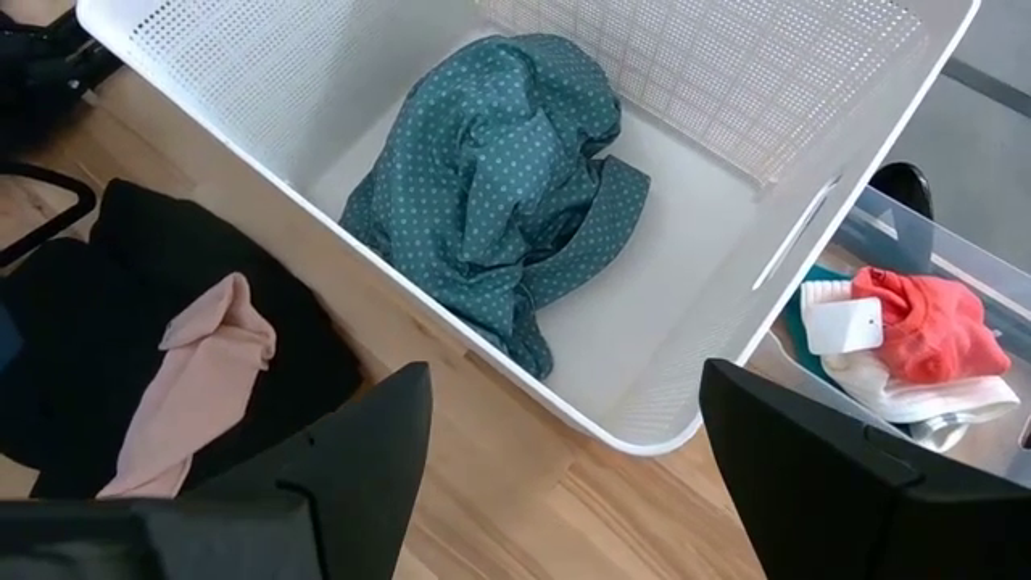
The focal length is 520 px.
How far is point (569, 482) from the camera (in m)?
0.39
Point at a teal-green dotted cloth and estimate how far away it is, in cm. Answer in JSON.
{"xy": [493, 179], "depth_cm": 33.0}
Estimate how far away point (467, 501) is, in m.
0.39
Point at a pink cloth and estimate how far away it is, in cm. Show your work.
Position in the image: (194, 379)
Edges: (153, 377), (243, 417)
Span in pixels = √((243 − 153)² + (417 − 377)²) = 98 px
True span ≈ 6.7 cm
Depth = focal length × true span ÷ span in pixels = 520 × 6.7 ÷ 98 = 35.6 cm
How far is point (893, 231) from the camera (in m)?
0.41
